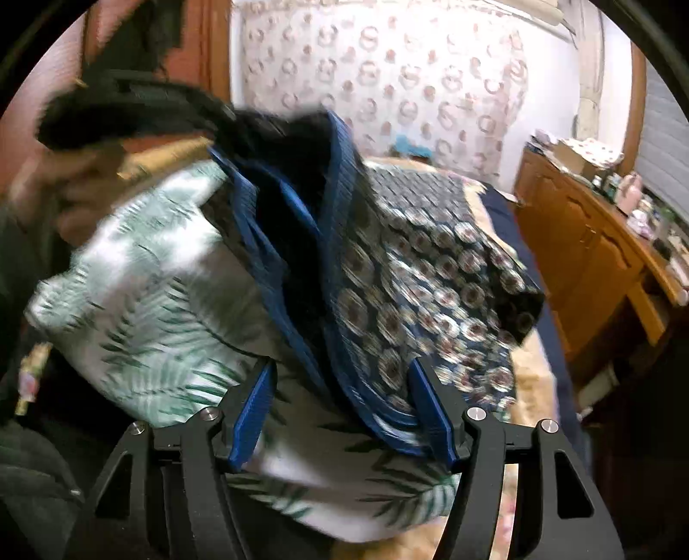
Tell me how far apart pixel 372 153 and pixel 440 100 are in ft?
2.330

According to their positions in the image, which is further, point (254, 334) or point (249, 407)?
point (254, 334)

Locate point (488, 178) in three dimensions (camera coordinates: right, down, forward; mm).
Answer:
(1162, -914, 1753)

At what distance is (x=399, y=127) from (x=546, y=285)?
1515 millimetres

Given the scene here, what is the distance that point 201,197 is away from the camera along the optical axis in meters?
0.336

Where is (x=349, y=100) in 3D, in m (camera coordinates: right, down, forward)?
(0.054, -1.473, 1.652)

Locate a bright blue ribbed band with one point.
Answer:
[340, 241]

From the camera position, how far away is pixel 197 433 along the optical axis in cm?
6.4

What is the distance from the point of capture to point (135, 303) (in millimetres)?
190

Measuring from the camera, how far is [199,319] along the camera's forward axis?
0.602 feet

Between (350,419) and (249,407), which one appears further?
(350,419)

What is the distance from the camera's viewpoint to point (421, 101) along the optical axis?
1536 millimetres

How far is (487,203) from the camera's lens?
1053 millimetres

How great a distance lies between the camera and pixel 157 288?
0.668 ft

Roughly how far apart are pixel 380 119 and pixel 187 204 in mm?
1907

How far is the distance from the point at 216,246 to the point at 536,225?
186.5 cm

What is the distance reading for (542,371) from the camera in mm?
431

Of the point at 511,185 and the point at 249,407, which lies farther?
the point at 511,185
